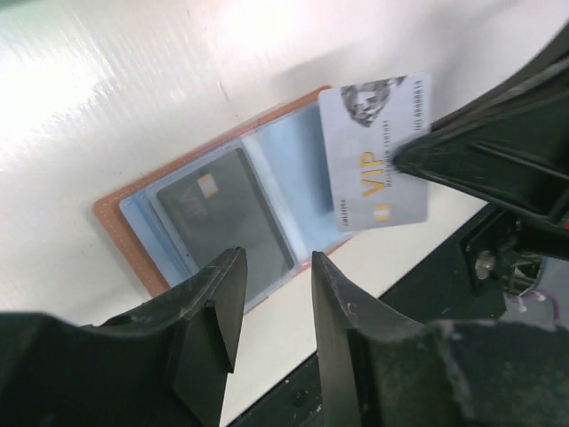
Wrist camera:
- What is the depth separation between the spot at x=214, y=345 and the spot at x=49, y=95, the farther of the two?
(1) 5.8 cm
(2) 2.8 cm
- 1
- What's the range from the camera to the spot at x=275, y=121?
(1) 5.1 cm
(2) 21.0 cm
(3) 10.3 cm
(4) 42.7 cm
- 2
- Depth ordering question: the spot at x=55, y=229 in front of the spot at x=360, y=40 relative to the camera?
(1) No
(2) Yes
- 2
